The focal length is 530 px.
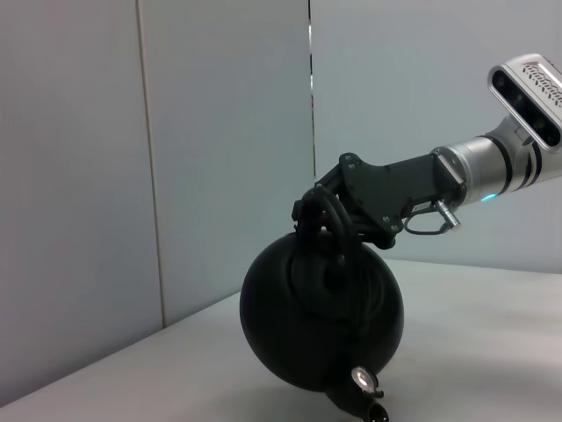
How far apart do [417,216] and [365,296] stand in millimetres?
559

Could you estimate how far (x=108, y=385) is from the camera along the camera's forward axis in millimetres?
513

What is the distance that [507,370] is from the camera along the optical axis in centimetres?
49.4

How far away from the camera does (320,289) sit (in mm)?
368

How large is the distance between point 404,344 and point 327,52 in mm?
552

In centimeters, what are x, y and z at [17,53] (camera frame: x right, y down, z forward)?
(-23.1, -14.4, 48.5)

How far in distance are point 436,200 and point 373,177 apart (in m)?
0.06

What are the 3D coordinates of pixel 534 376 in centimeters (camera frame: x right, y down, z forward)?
(23.0, 14.5, 47.9)

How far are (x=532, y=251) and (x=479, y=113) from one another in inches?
8.77

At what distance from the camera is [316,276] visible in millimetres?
373

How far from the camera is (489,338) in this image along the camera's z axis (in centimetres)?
56.8

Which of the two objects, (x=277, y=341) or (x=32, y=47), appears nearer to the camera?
(x=277, y=341)

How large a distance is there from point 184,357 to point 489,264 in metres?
0.52

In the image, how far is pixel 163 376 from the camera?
0.52m

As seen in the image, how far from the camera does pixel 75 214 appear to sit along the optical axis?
21.44 inches

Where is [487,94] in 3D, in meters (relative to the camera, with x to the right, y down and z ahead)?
(0.319, -0.178, 0.809)

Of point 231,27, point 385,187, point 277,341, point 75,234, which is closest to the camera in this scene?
point 277,341

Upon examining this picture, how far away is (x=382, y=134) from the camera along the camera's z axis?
0.90 metres

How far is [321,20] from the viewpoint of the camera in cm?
92.7

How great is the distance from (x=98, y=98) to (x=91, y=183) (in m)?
0.09

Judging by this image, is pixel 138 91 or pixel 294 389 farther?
pixel 138 91

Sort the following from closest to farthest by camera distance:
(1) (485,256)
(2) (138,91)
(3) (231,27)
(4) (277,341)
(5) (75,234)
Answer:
(4) (277,341) < (5) (75,234) < (2) (138,91) < (3) (231,27) < (1) (485,256)

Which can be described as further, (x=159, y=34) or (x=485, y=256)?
(x=485, y=256)
